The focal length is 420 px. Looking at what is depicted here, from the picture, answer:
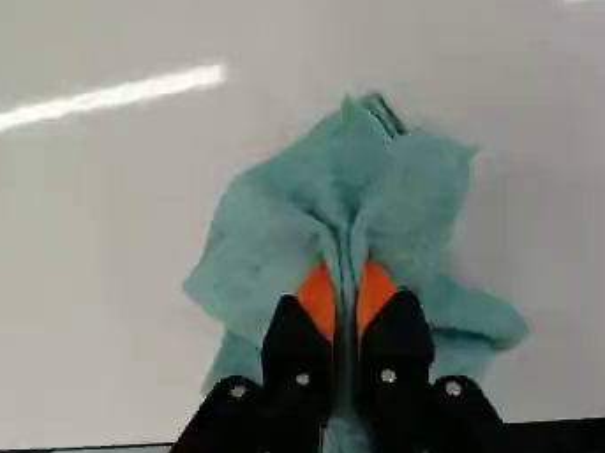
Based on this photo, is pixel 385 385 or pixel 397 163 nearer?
pixel 385 385

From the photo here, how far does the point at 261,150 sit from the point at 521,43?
0.155 m

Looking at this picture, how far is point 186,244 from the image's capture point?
269 mm

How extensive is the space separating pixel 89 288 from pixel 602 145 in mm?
315

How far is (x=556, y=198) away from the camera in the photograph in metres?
0.203

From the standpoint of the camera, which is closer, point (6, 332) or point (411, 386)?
point (411, 386)

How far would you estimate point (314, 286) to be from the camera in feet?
0.504

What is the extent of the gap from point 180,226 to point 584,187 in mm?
230

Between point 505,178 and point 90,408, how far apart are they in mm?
295

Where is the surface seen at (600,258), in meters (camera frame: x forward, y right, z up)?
(0.197, 0.149, -0.016)

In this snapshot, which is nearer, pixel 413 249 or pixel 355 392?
pixel 355 392

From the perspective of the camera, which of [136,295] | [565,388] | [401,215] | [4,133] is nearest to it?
[401,215]

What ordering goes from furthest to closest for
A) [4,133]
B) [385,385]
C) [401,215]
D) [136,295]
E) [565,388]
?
[4,133], [136,295], [565,388], [401,215], [385,385]

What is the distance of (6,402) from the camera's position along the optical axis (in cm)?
31.5

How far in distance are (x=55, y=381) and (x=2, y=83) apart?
211 millimetres

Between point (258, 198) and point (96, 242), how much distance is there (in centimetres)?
14.9

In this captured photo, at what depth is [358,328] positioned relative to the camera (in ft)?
0.472

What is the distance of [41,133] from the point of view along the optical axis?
0.302 metres

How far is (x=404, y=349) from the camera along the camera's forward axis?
0.422ft

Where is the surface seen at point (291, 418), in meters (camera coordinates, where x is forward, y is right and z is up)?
(0.117, -0.003, -0.052)

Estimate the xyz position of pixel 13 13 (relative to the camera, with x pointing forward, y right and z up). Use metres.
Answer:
(0.308, -0.204, 0.152)

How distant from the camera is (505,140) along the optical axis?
0.690ft

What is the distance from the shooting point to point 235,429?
11.9 cm
